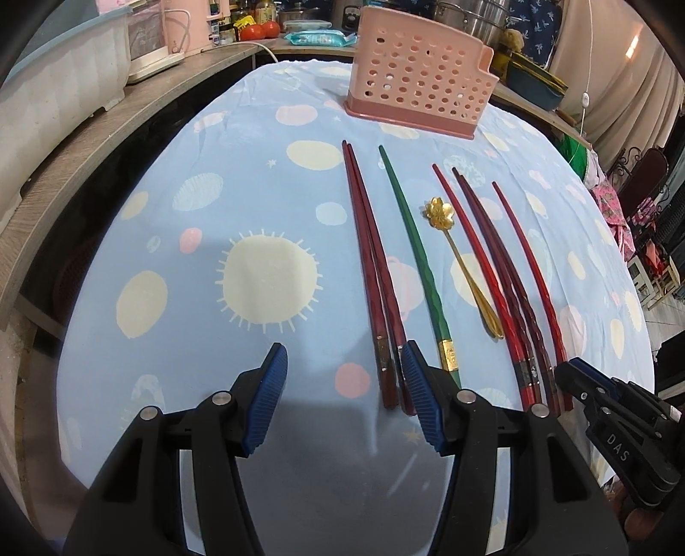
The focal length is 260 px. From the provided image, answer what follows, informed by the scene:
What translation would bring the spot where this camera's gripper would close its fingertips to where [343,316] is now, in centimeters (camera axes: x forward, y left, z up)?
(2.2, 0.0, 1.2)

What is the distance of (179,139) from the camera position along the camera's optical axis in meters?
0.236

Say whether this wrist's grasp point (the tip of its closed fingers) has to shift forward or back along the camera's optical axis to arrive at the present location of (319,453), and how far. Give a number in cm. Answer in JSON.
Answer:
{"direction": "back", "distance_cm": 1.9}

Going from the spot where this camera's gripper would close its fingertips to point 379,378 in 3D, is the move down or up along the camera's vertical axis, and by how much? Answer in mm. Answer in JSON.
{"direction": "down", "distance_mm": 21}

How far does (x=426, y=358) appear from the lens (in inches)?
5.65

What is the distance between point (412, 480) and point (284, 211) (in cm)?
19.3

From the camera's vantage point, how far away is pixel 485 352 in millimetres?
148

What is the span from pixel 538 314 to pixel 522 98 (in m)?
0.846

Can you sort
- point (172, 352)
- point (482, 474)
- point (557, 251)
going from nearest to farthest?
1. point (482, 474)
2. point (172, 352)
3. point (557, 251)

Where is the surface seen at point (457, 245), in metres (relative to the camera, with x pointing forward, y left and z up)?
(0.192, -0.090, 0.025)

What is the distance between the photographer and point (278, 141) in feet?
0.768

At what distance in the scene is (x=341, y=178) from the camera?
0.702 ft

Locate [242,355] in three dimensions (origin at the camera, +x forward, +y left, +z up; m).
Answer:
(0.133, 0.055, -0.043)

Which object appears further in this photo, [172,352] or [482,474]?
[172,352]

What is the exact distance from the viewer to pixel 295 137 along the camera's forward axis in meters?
0.240

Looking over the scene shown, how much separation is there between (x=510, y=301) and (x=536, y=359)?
0.165 feet

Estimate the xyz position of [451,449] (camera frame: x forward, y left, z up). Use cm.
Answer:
(6.2, -3.3, -5.2)

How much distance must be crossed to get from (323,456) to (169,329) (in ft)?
0.374

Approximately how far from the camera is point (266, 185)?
0.199 m

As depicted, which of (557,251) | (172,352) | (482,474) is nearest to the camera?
(482,474)

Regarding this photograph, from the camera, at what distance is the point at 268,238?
0.173 metres

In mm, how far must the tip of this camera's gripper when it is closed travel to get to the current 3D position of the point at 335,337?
15

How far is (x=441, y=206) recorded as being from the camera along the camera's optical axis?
19.4 centimetres

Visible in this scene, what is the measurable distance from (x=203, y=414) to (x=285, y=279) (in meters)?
0.103

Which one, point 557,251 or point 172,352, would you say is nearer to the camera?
point 172,352

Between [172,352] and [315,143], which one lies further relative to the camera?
[315,143]

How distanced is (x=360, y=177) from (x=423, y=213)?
0.062 meters
